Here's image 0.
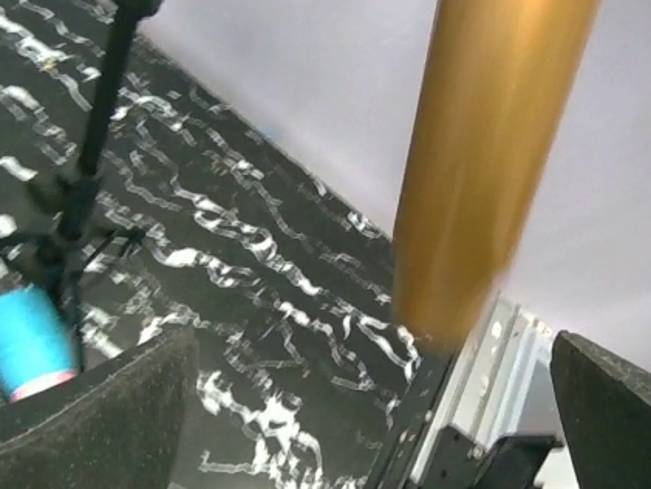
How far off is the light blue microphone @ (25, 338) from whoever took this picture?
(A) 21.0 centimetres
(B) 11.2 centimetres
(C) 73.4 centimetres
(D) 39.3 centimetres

D

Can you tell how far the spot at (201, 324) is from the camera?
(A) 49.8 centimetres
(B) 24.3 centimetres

A

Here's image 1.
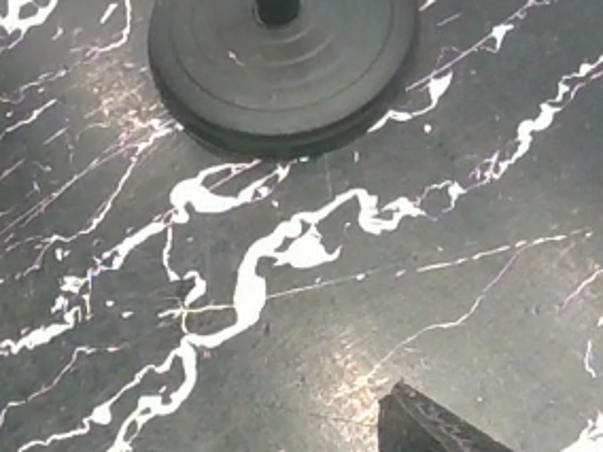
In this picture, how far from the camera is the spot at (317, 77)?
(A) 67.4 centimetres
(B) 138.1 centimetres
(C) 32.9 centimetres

C

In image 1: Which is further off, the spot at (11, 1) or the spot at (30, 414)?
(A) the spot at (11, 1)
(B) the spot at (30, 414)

A

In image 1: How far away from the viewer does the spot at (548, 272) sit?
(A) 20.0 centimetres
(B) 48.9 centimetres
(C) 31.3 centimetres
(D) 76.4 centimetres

C

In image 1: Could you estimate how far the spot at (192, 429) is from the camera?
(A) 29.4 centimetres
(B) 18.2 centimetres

A

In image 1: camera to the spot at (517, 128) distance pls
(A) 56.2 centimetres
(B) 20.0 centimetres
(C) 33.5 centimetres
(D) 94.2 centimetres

C

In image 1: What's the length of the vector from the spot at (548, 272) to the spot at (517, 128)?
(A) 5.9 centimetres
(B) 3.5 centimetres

A

